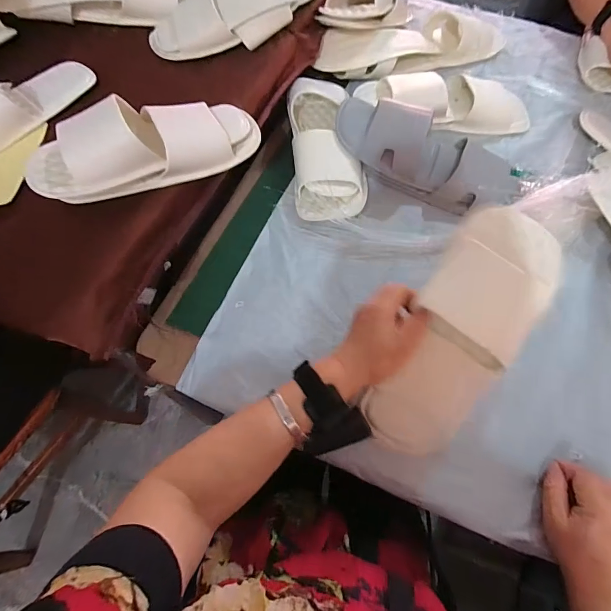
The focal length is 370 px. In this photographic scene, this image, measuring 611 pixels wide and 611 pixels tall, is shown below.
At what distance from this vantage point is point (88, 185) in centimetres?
40.3

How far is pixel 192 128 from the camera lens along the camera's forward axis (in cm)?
43.1

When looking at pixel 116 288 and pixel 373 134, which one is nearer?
pixel 116 288

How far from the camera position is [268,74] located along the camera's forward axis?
573 mm

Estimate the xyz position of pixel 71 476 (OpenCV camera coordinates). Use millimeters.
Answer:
(-645, 471, 1031)

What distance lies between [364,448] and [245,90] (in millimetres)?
521

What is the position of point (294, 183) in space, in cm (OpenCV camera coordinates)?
(-1.6, -18.7, 57.5)

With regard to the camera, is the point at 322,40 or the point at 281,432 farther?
the point at 322,40

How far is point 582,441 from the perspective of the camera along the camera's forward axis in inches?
17.39

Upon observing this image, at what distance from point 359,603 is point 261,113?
1.880 feet

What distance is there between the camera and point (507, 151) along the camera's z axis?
65.1cm

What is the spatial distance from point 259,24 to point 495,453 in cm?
65.6

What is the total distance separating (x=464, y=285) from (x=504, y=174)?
0.317 metres

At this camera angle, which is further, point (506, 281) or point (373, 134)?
point (373, 134)

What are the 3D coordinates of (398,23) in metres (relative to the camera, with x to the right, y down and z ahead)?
(0.180, -0.546, 0.723)

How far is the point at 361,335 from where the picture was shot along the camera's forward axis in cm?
37.7

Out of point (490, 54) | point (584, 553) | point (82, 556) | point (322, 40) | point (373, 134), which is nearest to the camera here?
point (82, 556)

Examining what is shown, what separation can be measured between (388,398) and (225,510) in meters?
0.185

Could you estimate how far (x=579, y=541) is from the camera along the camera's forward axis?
1.183 feet

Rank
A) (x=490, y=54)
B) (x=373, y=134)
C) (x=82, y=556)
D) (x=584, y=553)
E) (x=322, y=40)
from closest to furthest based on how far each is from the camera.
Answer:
(x=82, y=556) < (x=584, y=553) < (x=373, y=134) < (x=322, y=40) < (x=490, y=54)

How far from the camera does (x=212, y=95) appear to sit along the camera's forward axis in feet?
1.766

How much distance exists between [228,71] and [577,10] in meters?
0.756

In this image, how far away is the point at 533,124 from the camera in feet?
2.228
